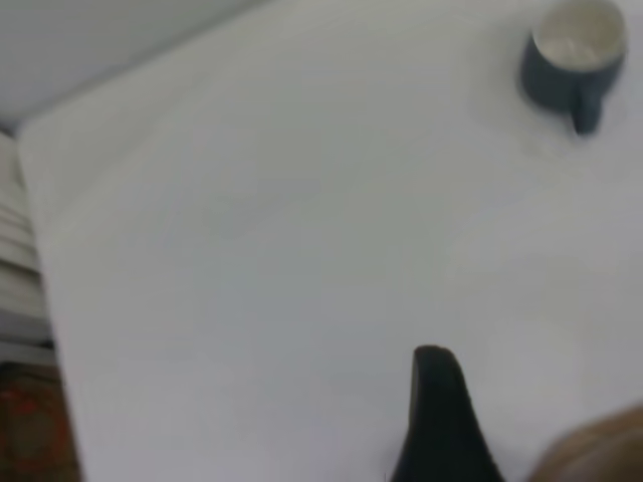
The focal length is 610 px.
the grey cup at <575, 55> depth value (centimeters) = 61.2
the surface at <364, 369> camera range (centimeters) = 59.4
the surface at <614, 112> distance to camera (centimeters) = 60.3
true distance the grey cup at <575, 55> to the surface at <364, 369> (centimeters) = 37.2
